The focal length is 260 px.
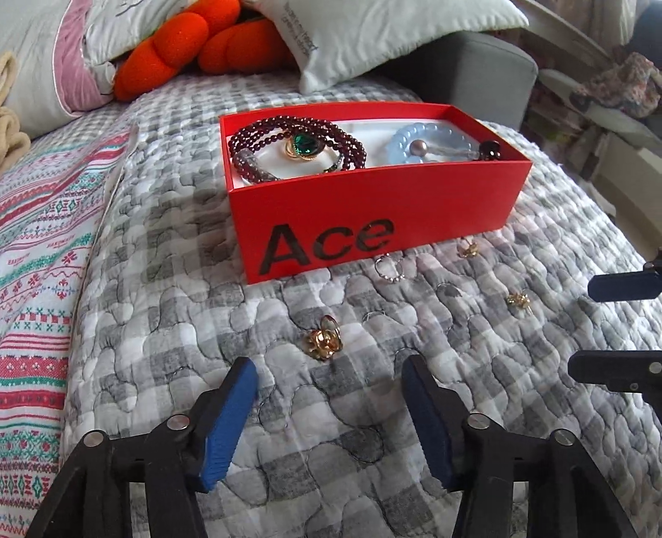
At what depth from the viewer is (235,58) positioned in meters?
0.461

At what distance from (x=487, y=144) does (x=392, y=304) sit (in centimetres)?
12.1

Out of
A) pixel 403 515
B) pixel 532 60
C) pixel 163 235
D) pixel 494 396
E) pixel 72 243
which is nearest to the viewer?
pixel 403 515

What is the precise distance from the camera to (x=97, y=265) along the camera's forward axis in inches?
6.40

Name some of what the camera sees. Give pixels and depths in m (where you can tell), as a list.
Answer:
- green-stone ring (304, 145)
- striped blanket (37, 232)
- orange plush (199, 42): 0.450 m
- silver ring (388, 269)
- gold ring (325, 339)
- blue bead bracelet (431, 138)

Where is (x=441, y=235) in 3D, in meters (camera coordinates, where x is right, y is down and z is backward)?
(0.067, -0.026, -0.178)

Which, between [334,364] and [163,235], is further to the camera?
[163,235]

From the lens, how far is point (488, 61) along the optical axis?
0.324 m

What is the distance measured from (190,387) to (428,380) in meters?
0.096

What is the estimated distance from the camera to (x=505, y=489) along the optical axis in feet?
0.152

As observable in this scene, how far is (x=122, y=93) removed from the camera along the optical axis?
487mm

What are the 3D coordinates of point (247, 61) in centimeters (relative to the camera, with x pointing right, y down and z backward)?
(-16.5, -42.1, -46.6)

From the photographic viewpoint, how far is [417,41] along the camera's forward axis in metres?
0.335

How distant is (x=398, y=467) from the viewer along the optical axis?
97 mm

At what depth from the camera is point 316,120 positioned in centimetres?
15.8

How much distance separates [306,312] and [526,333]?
119 mm

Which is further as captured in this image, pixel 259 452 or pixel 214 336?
pixel 214 336

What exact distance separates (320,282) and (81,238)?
0.239 metres
